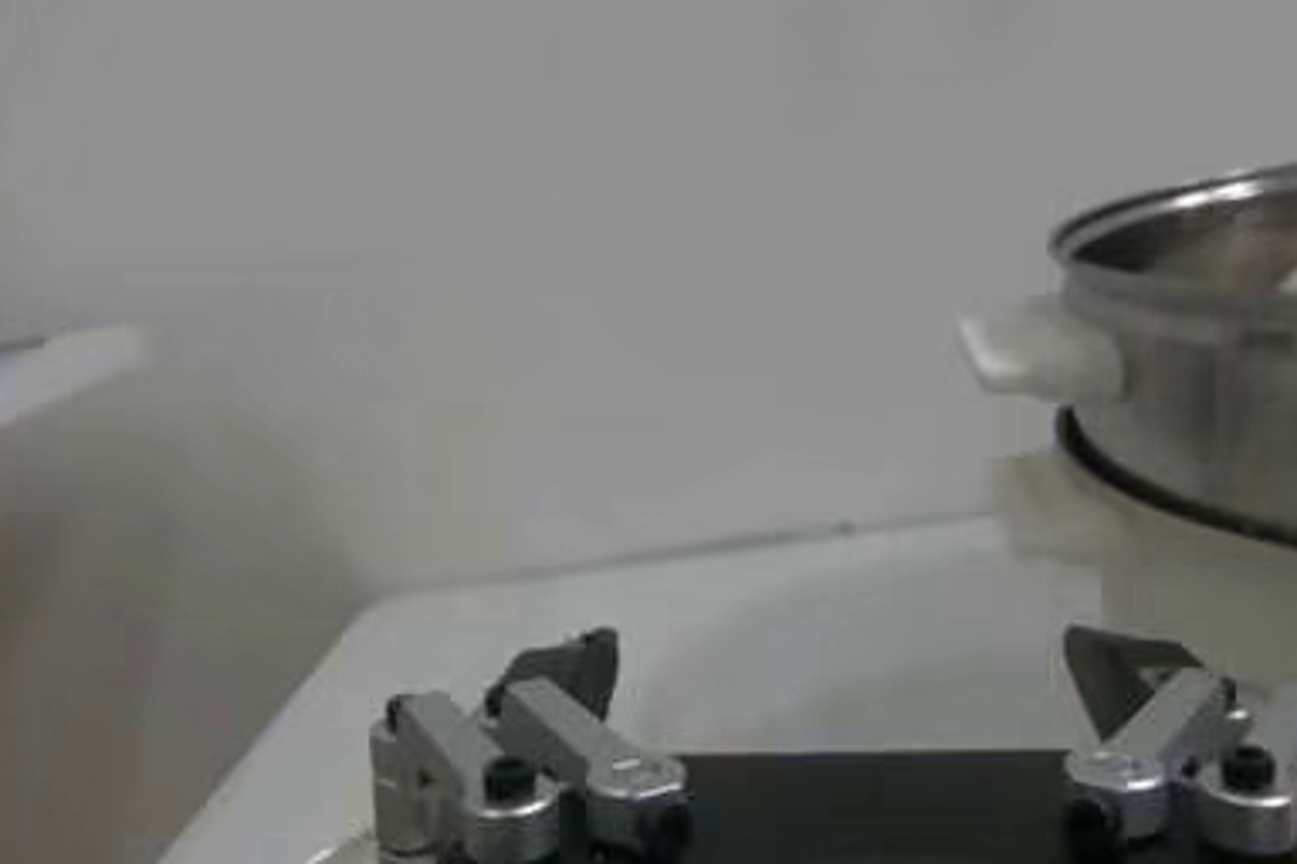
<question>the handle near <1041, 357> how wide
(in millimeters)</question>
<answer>53 mm.</answer>
